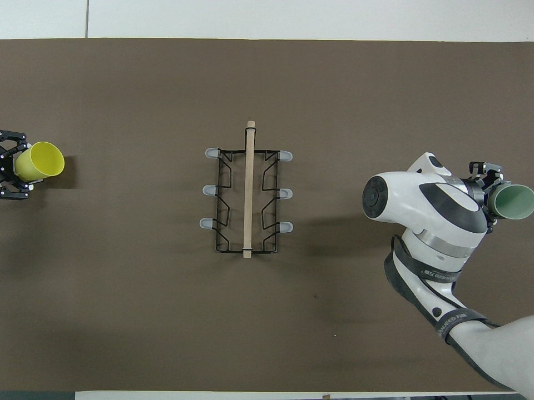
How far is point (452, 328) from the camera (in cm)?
50.7
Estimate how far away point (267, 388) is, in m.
0.810
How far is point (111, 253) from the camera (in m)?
0.844
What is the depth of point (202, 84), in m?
0.888
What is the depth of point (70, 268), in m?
0.837
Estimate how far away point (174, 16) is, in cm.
91.1
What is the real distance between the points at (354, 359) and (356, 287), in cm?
15.0
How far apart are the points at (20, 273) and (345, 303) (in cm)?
71.7
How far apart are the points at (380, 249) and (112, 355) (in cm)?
62.8
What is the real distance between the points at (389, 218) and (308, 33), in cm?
53.3
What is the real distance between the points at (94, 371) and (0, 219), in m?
0.396
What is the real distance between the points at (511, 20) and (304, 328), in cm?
87.6
